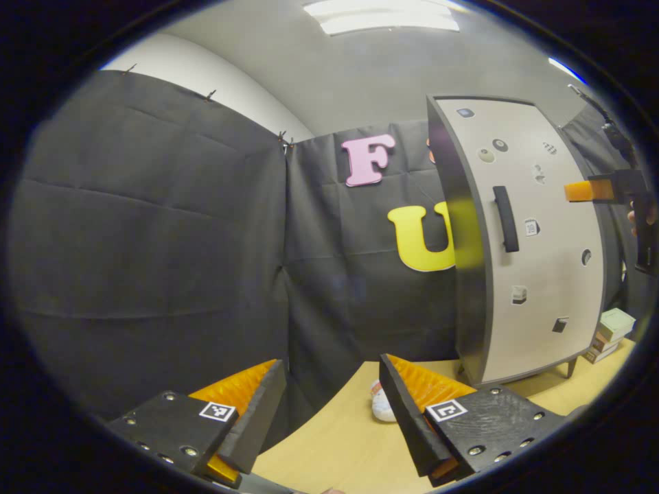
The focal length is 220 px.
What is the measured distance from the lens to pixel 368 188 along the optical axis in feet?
3.467

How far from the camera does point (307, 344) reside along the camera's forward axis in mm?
997

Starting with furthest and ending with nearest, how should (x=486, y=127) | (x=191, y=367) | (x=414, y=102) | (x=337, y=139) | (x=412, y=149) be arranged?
1. (x=414, y=102)
2. (x=337, y=139)
3. (x=412, y=149)
4. (x=191, y=367)
5. (x=486, y=127)

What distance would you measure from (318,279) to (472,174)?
82.3 centimetres

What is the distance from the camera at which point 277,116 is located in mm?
2006

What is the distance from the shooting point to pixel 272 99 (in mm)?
1964

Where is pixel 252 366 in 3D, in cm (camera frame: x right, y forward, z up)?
(-32.3, 75.6, -56.6)

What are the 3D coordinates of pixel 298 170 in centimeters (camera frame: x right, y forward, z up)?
(-18.5, 121.9, 51.5)

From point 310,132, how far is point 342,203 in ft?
7.484

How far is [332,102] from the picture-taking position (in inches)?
85.19

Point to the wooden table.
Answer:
[333, 446]

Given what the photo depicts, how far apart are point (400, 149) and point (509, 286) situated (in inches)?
39.34

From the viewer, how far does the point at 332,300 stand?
998 millimetres

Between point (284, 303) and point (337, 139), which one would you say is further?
point (337, 139)

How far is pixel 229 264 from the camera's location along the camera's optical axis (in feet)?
2.680

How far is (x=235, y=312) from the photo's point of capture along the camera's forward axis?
77.7cm

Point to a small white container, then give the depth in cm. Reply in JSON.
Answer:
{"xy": [380, 407], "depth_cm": 42.1}

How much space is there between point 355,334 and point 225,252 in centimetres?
70.6

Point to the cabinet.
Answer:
[539,239]

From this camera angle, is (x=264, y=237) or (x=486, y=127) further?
(x=264, y=237)
